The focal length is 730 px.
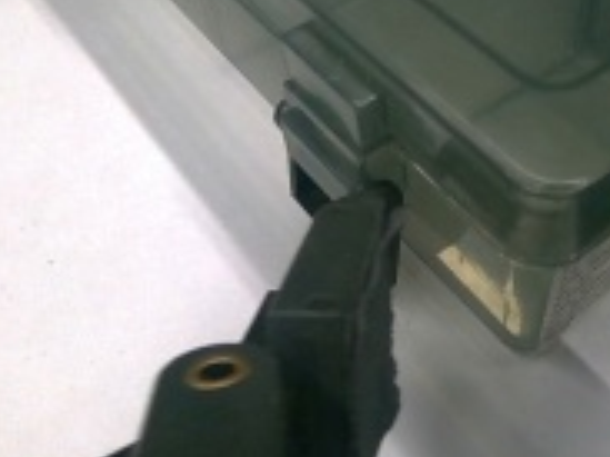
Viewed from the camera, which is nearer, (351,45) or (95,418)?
(351,45)

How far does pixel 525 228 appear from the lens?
0.237 ft

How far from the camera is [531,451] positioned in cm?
10.6

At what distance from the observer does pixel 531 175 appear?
0.069 meters

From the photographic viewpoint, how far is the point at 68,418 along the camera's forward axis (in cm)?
12.4

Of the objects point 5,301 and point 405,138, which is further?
point 5,301

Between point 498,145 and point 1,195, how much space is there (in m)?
0.112

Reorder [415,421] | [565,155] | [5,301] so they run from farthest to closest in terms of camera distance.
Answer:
1. [5,301]
2. [415,421]
3. [565,155]

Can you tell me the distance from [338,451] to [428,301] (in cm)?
5.7

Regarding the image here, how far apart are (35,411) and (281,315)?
0.071m

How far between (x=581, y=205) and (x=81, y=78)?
0.132 m

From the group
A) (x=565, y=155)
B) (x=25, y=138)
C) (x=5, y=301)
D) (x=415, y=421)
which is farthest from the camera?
(x=25, y=138)

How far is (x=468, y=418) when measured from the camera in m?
0.111

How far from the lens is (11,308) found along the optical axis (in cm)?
13.8

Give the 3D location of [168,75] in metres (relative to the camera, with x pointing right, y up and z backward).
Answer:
(-0.029, 0.034, -0.169)

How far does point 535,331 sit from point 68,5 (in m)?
0.147

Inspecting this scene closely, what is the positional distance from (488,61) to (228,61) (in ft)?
0.324

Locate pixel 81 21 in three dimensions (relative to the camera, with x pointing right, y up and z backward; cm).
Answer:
(-5.1, 4.9, -18.5)

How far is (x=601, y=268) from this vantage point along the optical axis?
88mm

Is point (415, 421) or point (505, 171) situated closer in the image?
point (505, 171)

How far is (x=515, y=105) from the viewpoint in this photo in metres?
0.075

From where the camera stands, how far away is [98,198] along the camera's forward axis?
0.150 meters

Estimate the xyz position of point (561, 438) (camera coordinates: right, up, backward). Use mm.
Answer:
(39, -32, -106)
